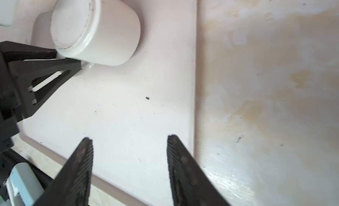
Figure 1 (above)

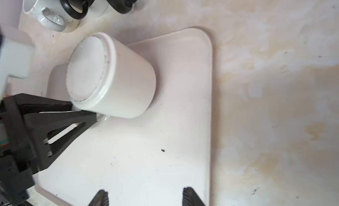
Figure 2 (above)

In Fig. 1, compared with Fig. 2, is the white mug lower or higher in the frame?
higher

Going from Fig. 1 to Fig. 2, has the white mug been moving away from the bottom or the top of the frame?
the top

